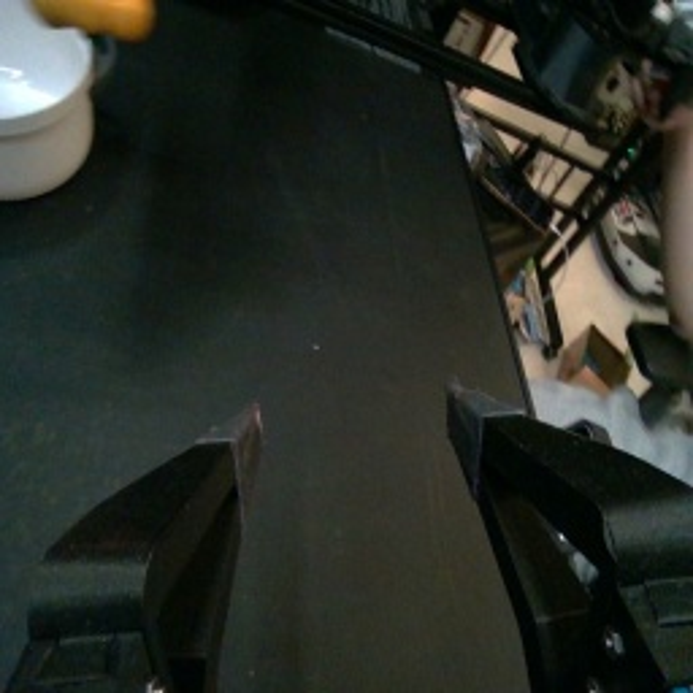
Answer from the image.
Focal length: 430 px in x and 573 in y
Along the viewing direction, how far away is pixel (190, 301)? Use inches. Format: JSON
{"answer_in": 11.5}

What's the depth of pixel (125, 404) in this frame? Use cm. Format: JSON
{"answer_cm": 25.1}

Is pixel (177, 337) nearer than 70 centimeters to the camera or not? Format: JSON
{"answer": true}

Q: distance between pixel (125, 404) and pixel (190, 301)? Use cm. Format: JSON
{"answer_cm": 6.9}

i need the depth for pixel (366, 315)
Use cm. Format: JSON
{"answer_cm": 34.8}

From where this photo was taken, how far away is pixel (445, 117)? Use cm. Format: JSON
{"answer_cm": 51.2}

